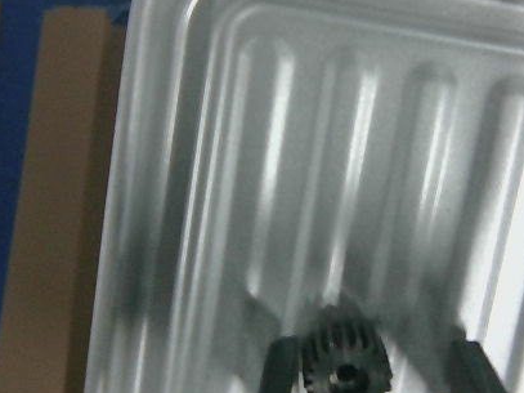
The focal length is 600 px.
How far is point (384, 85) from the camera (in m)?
0.14
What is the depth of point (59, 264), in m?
0.15
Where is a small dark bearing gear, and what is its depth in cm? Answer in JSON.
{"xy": [345, 366], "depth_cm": 14.5}
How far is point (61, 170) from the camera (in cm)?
14.4
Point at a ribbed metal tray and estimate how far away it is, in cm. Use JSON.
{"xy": [446, 132], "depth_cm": 14.6}
